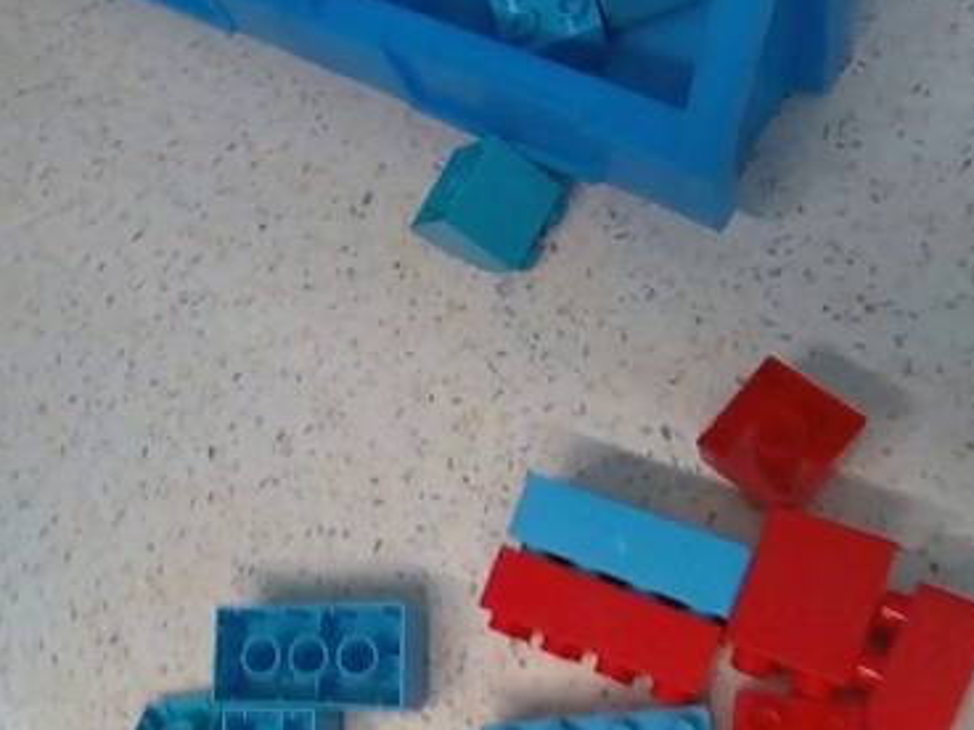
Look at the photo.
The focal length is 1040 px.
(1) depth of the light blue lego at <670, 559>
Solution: 27.4 centimetres
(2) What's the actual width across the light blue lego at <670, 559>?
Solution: 1.9 centimetres
